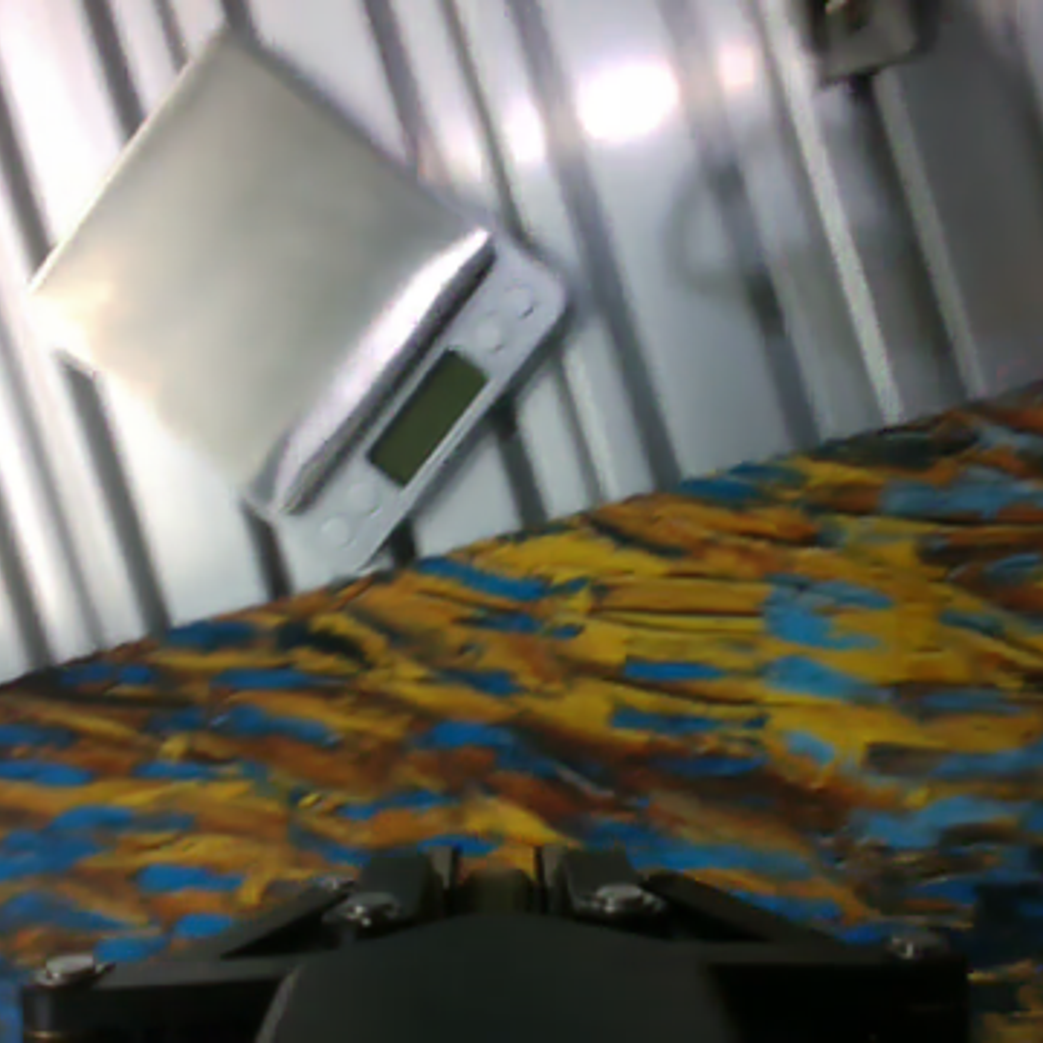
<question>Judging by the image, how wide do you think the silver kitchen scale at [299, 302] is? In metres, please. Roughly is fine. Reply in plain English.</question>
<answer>The silver kitchen scale at [299, 302] is roughly 0.12 m across.</answer>
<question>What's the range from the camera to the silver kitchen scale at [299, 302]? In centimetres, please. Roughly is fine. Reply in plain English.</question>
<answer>The silver kitchen scale at [299, 302] has a depth from the camera of 36 cm.</answer>
